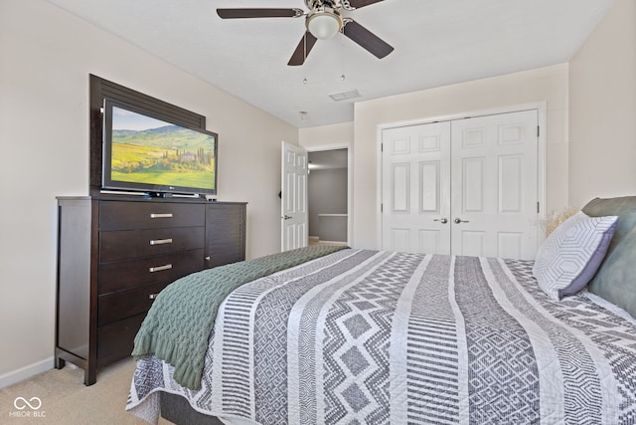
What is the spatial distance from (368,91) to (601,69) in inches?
80.5

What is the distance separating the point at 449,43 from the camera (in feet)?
7.95

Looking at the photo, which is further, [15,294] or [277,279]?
[15,294]

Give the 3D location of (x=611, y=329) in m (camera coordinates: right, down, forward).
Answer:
(0.83, 0.33, 0.79)

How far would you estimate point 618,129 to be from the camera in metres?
1.96

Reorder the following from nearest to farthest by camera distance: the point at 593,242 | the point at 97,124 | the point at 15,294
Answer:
the point at 593,242 < the point at 15,294 < the point at 97,124

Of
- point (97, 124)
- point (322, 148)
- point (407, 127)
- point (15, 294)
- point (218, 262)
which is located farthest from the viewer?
point (322, 148)

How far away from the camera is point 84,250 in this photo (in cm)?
178

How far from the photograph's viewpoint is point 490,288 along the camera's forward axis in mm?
1200

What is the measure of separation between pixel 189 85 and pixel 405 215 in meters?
2.88

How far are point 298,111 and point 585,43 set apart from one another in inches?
122

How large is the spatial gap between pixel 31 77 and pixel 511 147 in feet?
13.7

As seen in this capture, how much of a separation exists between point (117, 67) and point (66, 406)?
2.45 metres

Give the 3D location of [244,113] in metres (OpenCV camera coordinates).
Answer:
(-0.98, -1.32, 3.76)

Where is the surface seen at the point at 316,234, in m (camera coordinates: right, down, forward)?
(-0.04, 0.65, 8.31)

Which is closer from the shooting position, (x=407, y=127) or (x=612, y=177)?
(x=612, y=177)

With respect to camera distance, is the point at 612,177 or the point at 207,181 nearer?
the point at 612,177

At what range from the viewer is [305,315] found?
0.95m

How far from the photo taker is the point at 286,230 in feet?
13.8

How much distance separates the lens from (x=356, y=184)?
3840mm

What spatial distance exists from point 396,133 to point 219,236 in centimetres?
247

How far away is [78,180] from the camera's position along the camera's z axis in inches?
83.4

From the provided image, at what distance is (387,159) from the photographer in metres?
3.63
